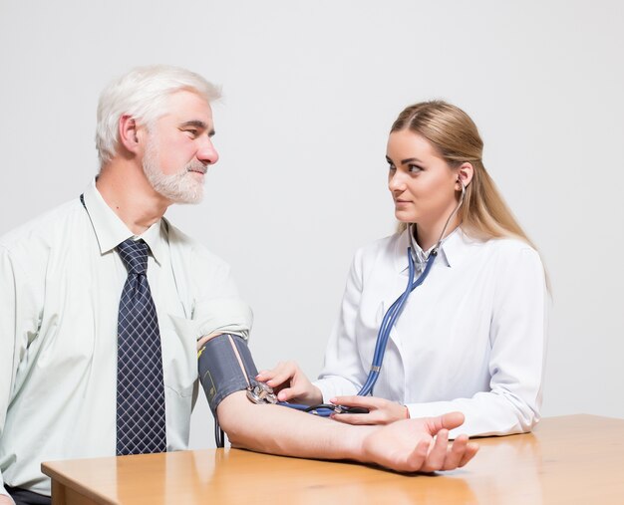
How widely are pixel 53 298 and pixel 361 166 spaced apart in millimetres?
2106

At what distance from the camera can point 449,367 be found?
2.39 meters

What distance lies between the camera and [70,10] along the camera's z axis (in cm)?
350

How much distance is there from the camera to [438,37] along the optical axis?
4168 millimetres

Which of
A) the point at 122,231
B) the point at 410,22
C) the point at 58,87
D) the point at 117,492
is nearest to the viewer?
the point at 117,492

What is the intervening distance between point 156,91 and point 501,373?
43.7 inches

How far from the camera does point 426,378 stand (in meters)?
2.43

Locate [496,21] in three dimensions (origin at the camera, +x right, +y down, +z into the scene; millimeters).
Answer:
(857, -1072, 4266)

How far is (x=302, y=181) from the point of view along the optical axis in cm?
388

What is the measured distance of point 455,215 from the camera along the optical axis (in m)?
2.58

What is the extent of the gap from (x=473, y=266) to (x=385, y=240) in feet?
1.27

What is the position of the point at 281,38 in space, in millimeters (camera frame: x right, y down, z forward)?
(-128, -901, 3869)

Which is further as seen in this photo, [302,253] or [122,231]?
[302,253]

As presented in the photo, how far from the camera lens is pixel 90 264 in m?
2.20

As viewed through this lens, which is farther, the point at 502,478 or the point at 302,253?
the point at 302,253

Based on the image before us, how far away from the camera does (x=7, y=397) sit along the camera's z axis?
2.04 m

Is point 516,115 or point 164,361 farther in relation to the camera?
point 516,115

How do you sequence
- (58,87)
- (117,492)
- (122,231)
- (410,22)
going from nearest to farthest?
(117,492) → (122,231) → (58,87) → (410,22)

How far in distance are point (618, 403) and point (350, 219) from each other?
1.61 m

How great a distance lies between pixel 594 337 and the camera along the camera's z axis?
171 inches

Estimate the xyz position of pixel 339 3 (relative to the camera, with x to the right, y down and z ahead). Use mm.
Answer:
(119, -1079, 3982)

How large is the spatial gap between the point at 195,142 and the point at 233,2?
1635 millimetres

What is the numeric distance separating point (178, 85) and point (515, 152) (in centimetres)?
229
